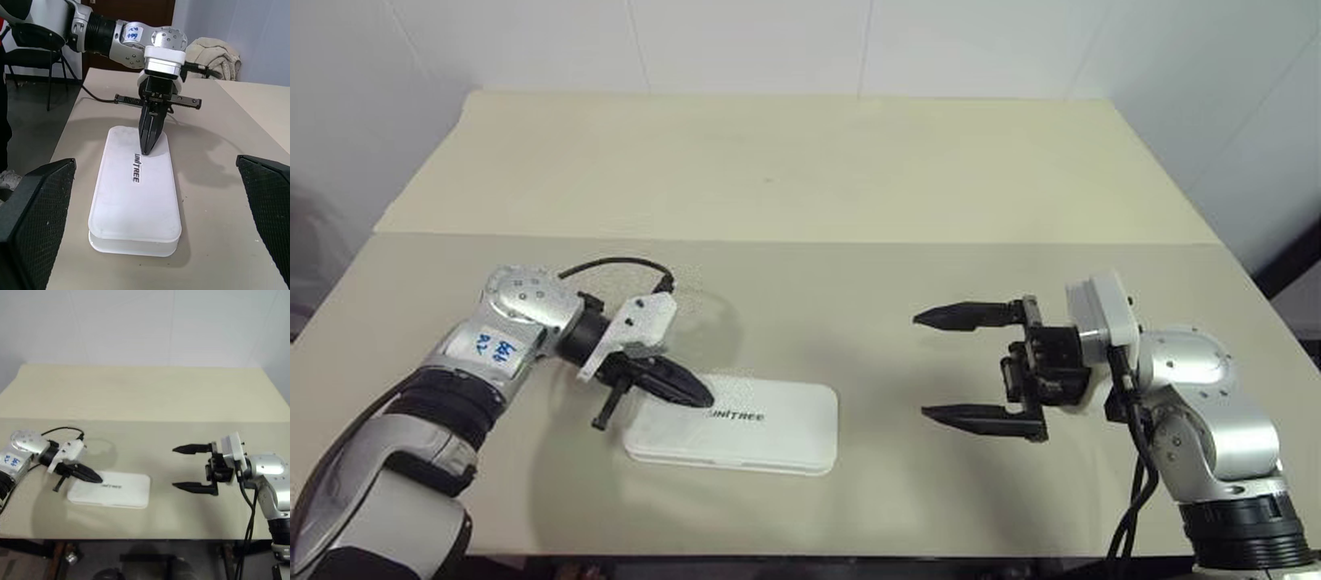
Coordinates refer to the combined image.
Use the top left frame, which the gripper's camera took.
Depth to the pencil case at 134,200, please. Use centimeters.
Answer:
Roughly 25.5 centimeters.
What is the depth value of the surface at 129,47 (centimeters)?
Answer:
Roughly 32.7 centimeters.
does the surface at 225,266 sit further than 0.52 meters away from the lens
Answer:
No.
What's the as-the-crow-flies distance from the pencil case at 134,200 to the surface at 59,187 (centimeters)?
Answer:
Roughly 17.9 centimeters.
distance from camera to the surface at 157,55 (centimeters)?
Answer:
Roughly 27.0 centimeters.
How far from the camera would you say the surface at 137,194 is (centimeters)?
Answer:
Roughly 26.3 centimeters.
